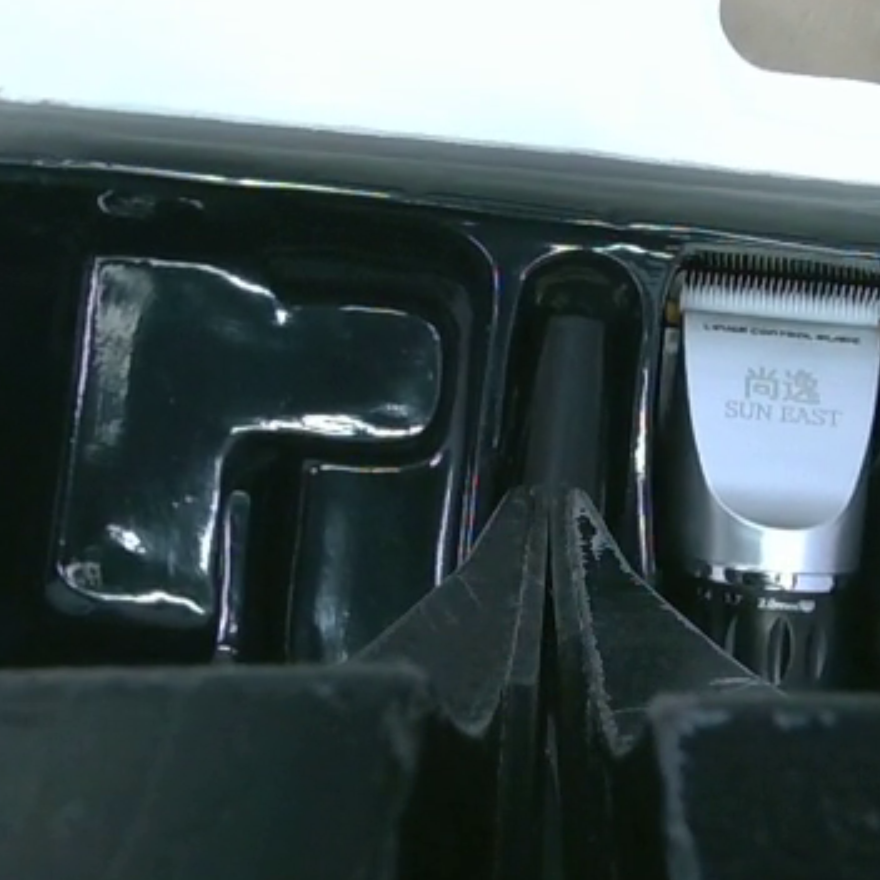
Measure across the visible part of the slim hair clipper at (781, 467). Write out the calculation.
True span ≈ 3.8 cm
Edge pixels: (659, 451), (862, 478)
Span in pixels = √((862 - 659)² + (478 - 451)²) = 205 px
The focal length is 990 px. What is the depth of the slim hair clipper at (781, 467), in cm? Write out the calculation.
Depth = focal length × true span / span in pixels = 990 × 3.8 / 205 = 18.4 cm
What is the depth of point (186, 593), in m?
0.21
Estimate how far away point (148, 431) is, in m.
0.21
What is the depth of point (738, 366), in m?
0.18
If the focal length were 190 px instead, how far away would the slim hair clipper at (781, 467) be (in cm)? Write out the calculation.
Depth = focal length × true span / span in pixels = 190 × 3.8 / 205 = 3.5 cm
